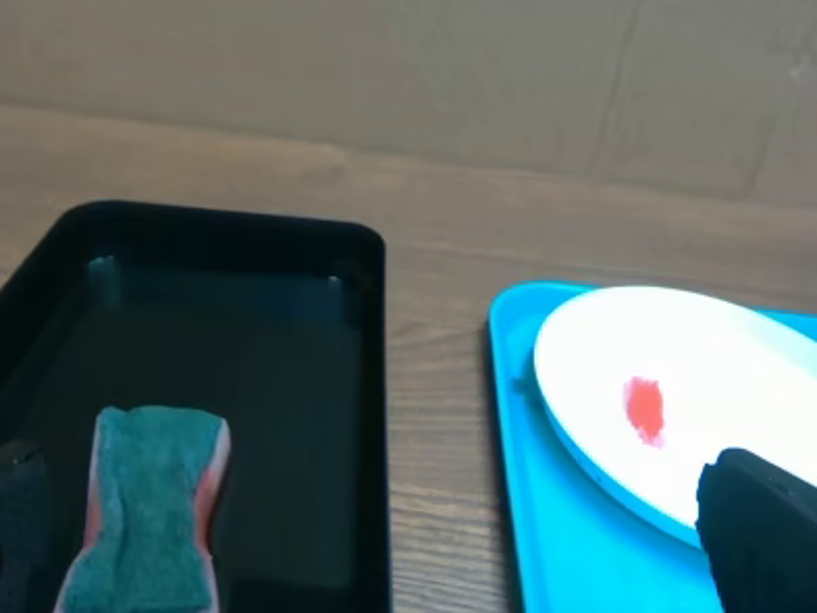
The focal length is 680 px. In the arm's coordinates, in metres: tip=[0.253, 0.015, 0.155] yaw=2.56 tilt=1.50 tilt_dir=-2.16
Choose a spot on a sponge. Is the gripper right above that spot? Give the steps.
Sponge: pixel (142, 568)
Where the gripper would land: below the image
Offset right in the image: about -0.062 m
Offset up in the image: about 0.073 m
Image right, in the arm's axes = (cos(yaw), sin(yaw)) = (cos(2.56), sin(2.56)) = (-0.836, 0.549)
Image up, in the arm's axes = (-sin(yaw), cos(yaw)) = (-0.549, -0.836)
Move = offset right * image right + offset up * image up = -0.062 * (-0.836, 0.549) + 0.073 * (-0.549, -0.836) = (0.012, -0.095) m
Target = tip + move = (0.253, 0.015) + (0.012, -0.095) = (0.265, -0.080) m
Distance to move = sqrt(0.012^2 + (-0.095)^2) = 0.096 m
Lined up (within 0.02 m)? 0.096 >= 0.02, so no
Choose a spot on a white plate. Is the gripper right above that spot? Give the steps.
White plate: pixel (678, 377)
Where the gripper would land: below the image
Offset right in the image: about 0.186 m
Offset up in the image: about 0.224 m
Image right, in the arm's axes = (cos(yaw), sin(yaw)) = (cos(2.56), sin(2.56)) = (-0.836, 0.549)
Image up, in the arm's axes = (-sin(yaw), cos(yaw)) = (-0.549, -0.836)
Move = offset right * image right + offset up * image up = 0.186 * (-0.836, 0.549) + 0.224 * (-0.549, -0.836) = (-0.278, -0.085) m
Target = tip + move = (0.253, 0.015) + (-0.278, -0.085) = (-0.025, -0.070) m
Distance to move = sqrt((-0.278)^2 + (-0.085)^2) = 0.291 m
Lined up (within 0.02 m)? 0.291 >= 0.02, so no
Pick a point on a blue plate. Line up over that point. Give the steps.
Blue plate: pixel (599, 562)
Where the gripper would land: below the image
Offset right in the image: about 0.111 m
Offset up in the image: about 0.109 m
Image right, in the arm's axes = (cos(yaw), sin(yaw)) = (cos(2.56), sin(2.56)) = (-0.836, 0.549)
Image up, in the arm's axes = (-sin(yaw), cos(yaw)) = (-0.549, -0.836)
Move = offset right * image right + offset up * image up = 0.111 * (-0.836, 0.549) + 0.109 * (-0.549, -0.836) = (-0.153, -0.030) m
Target = tip + move = (0.253, 0.015) + (-0.153, -0.030) = (0.100, -0.015) m
Distance to move = sqrt((-0.153)^2 + (-0.030)^2) = 0.156 m
Lined up to begin with (within 0.02 m)? 0.156 >= 0.02, so no
